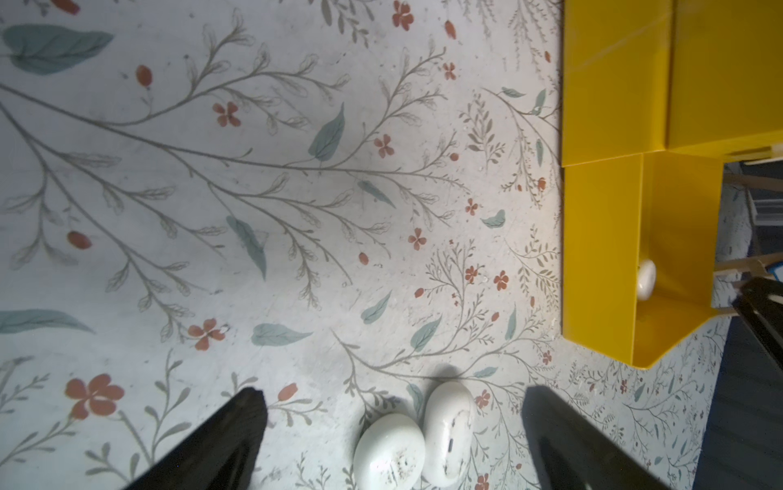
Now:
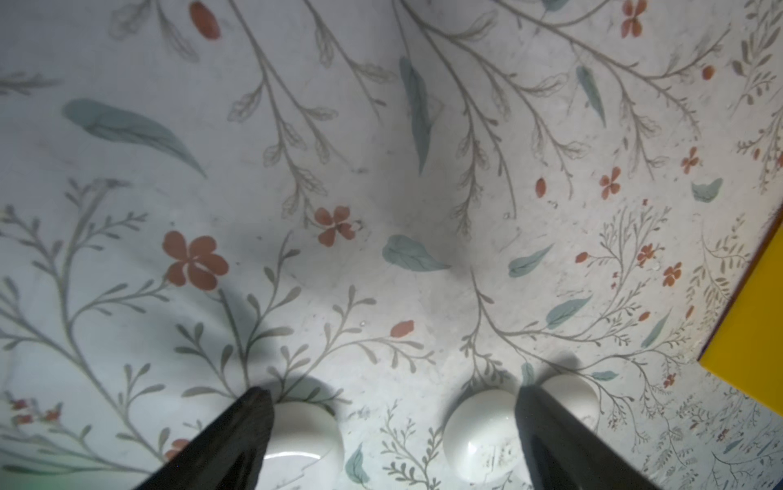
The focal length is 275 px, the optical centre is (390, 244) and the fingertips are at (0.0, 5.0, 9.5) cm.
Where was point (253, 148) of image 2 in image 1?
[128, 303]
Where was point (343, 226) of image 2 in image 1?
[214, 332]
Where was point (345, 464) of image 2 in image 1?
out of view
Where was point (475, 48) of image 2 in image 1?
[279, 195]
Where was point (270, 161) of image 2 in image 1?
[144, 307]
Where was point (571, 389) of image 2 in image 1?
[453, 393]
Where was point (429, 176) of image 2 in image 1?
[272, 278]
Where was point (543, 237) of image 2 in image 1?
[381, 289]
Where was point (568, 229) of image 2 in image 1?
[398, 277]
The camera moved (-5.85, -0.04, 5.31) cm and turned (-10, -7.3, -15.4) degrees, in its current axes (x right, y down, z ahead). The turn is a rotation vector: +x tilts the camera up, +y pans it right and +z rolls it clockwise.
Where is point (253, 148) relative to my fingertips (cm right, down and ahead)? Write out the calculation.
In image 1: (128, 303)
Lens distortion: small
With the camera's turn undone = (128, 303) rotated by (10, 7.3, 15.4) degrees = (188, 192)
Disparity in x = 188 - 253 = -65 px
Pixels from centre = 188 - 390 = -202 px
Depth = (focal length · move right - pixels from centre · move ahead) / disparity = (275 · (-5.85) - (-202) · 5.31) / (-65) = (-1608.75 - (-1072.62)) / (-65) = -536.13 / (-65) = 8.2 cm
Right of the camera ≈ -4.1 cm
Down from the camera ≈ -2.7 cm
Offset = (right, down, depth) - fingertips = (-4.1, -2.7, 8.2) - (0.0, 5.0, 9.5) = (-4.1, -7.7, -1.3) cm
Between the fingers? no
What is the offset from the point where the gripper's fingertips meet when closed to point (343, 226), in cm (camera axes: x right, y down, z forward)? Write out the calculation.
In image 1: (214, 332)
Lens distortion: small
With the camera's turn undone = (214, 332) rotated by (10, 7.3, 15.4) degrees = (254, 237)
Disparity in x = 254 - 343 = -89 px
Pixels from centre = 254 - 390 = -136 px
Depth = (focal length · move right - pixels from centre · move ahead) / disparity = (275 · (-5.85) - (-136) · 5.31) / (-89) = (-1608.75 - (-722.16)) / (-89) = -886.59 / (-89) = 10.0 cm
Right of the camera = (x - centre x) · depth / focal length = (343 - 390) · 10.0 / 275 = -1.7 cm
Down from the camera = (y - centre y) · depth / focal length = (226 - 244) · 10.0 / 275 = -0.7 cm
Offset = (right, down, depth) - fingertips = (-1.7, -0.7, 10.0) - (0.0, 5.0, 9.5) = (-1.7, -5.7, 0.5) cm
Between the fingers? no
